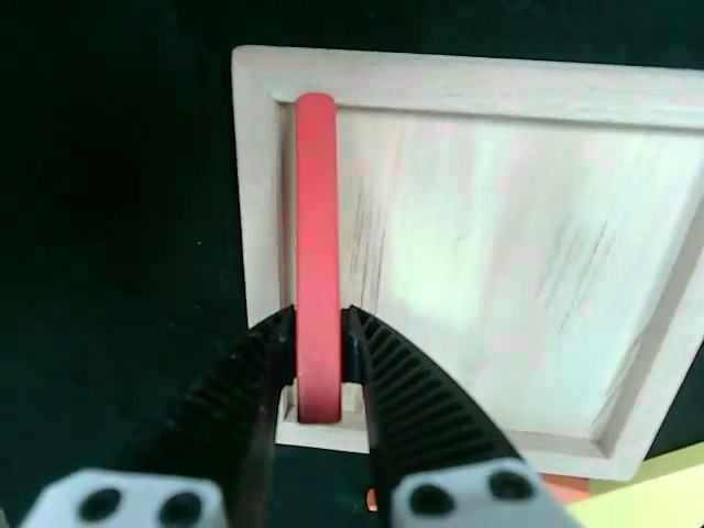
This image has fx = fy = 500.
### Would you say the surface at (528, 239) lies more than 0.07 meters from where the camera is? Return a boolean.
true

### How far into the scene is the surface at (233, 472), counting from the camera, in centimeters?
8.1 centimeters

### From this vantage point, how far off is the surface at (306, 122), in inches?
4.5 inches

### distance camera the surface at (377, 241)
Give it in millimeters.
134 millimeters

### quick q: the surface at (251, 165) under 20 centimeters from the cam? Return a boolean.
true

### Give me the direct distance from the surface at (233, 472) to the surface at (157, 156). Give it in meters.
0.084 meters

